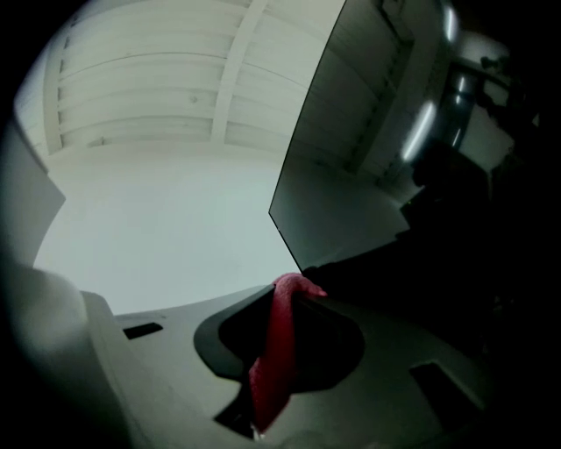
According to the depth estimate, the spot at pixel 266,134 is 44 inches from the camera.
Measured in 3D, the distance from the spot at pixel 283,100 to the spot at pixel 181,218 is 52 inches.
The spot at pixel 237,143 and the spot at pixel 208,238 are 45 inches apart.
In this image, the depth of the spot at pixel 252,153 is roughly 34 inches.
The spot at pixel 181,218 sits 11 inches from the camera.
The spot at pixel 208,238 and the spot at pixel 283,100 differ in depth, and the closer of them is the spot at pixel 208,238.
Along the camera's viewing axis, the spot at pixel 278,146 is 49 inches out.
